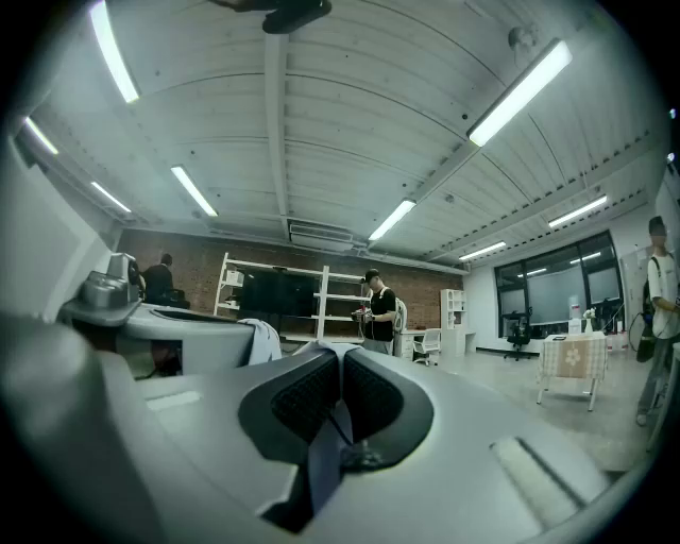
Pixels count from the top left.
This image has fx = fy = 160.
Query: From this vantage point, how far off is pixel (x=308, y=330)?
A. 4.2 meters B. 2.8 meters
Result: B. 2.8 meters
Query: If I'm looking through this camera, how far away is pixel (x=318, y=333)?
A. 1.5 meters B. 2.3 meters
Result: B. 2.3 meters
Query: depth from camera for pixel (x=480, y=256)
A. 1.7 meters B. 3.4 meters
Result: B. 3.4 meters
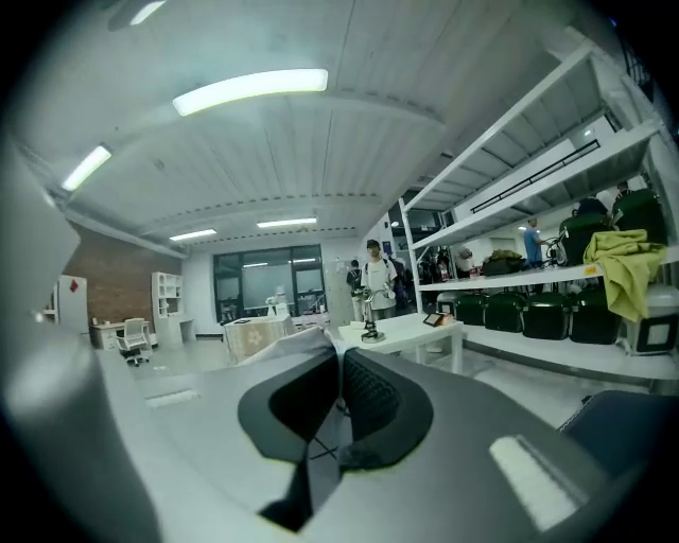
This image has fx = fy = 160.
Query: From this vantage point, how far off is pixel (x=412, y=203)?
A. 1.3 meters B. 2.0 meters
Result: A. 1.3 meters
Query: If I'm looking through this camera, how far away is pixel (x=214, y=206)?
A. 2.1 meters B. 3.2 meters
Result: A. 2.1 meters
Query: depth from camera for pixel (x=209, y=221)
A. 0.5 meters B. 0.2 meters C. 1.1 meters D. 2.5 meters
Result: D. 2.5 meters
